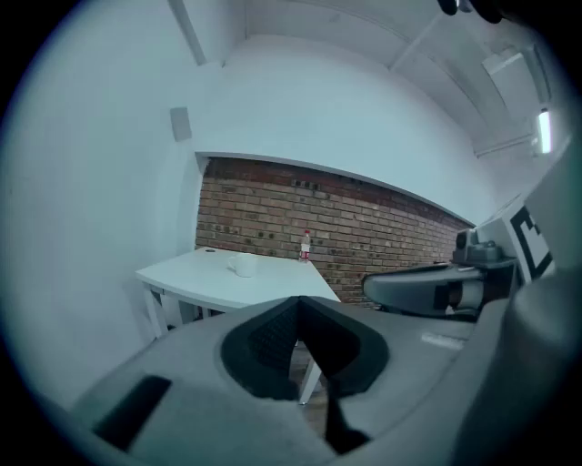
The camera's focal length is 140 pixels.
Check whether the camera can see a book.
no

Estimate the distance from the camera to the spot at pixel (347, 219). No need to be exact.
41 inches

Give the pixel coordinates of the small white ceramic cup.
(245, 264)

